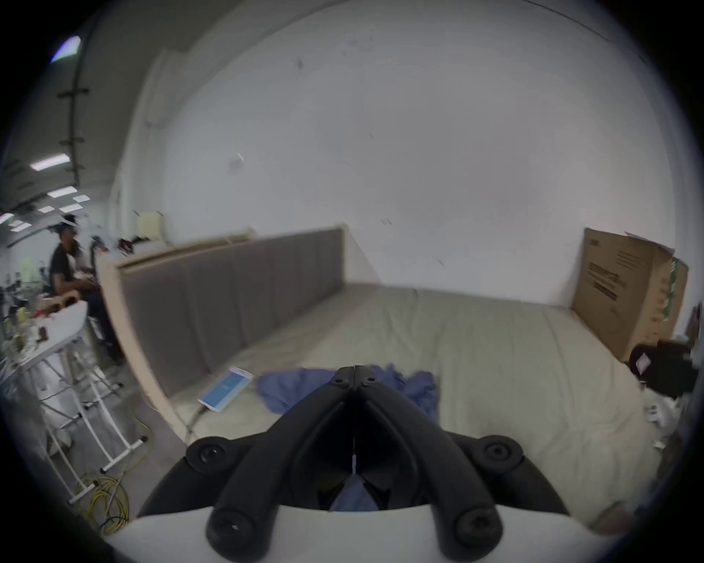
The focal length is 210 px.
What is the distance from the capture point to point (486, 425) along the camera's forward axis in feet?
1.090

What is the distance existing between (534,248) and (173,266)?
1517 mm

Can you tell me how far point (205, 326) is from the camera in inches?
18.65

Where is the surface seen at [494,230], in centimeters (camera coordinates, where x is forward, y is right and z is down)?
(93.5, 76.8, -28.1)

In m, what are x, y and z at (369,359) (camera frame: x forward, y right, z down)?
(0.604, 0.050, 0.232)

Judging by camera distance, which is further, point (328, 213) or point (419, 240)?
point (328, 213)

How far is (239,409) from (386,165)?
1277 millimetres

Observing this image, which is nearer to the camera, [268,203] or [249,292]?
[249,292]

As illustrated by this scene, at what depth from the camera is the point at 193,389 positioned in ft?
1.353

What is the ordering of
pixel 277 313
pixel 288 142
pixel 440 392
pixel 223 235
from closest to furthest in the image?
pixel 440 392
pixel 277 313
pixel 288 142
pixel 223 235

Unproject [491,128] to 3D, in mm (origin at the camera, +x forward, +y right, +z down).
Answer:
(763, 759, -846)

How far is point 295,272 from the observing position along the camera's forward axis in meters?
0.850

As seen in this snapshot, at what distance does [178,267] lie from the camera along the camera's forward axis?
0.388 m

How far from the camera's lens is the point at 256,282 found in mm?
652

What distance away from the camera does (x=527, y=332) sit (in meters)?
0.664

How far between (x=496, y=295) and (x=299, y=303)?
1.074 meters

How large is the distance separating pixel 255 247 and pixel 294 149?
3.413 ft

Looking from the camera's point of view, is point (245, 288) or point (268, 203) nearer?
point (245, 288)

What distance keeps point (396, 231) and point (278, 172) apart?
978mm

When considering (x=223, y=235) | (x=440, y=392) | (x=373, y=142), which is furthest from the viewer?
(x=223, y=235)

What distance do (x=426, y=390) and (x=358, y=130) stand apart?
1.353m

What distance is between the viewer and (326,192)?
125.7 cm

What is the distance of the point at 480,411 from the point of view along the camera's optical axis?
37.3 centimetres
